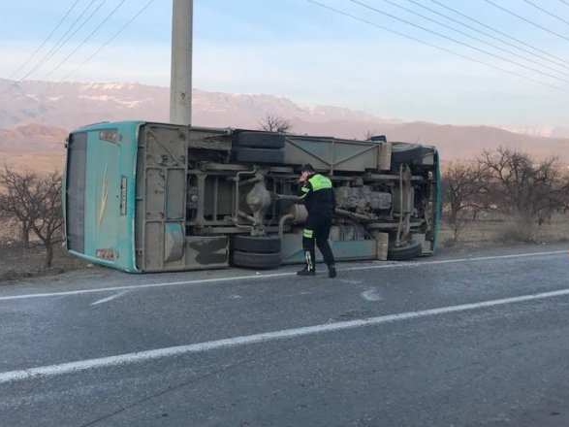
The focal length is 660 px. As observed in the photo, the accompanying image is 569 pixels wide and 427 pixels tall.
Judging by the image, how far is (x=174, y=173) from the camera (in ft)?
32.3

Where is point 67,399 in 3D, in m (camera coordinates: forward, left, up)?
(4.41, 1.48, -1.26)

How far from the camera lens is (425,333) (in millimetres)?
6763

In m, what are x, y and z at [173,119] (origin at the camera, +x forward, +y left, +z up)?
(16.50, 2.82, 2.37)

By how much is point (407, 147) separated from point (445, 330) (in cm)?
661

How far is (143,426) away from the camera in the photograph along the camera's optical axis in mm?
4070

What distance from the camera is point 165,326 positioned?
6.44 metres

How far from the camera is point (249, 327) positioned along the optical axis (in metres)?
6.60

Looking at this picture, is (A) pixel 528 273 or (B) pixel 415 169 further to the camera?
(B) pixel 415 169

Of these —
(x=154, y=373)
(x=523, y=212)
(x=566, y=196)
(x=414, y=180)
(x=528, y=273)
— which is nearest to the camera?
(x=154, y=373)

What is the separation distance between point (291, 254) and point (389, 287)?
2389mm

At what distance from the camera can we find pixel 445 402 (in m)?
4.86

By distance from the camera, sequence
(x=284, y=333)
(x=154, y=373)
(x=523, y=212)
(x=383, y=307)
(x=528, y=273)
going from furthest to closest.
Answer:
(x=523, y=212), (x=528, y=273), (x=383, y=307), (x=284, y=333), (x=154, y=373)

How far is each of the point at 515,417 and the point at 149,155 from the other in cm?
643

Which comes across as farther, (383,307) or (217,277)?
(217,277)

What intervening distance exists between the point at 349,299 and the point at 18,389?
459 centimetres

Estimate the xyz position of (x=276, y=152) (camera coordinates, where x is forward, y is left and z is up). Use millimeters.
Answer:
(10708, 129, 989)

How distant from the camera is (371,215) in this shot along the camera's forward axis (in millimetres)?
12391

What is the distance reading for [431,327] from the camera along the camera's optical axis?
7019 millimetres

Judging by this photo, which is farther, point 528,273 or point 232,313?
point 528,273

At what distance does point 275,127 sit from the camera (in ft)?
76.5

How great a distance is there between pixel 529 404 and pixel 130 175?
627 cm

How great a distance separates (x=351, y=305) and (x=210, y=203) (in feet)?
12.1
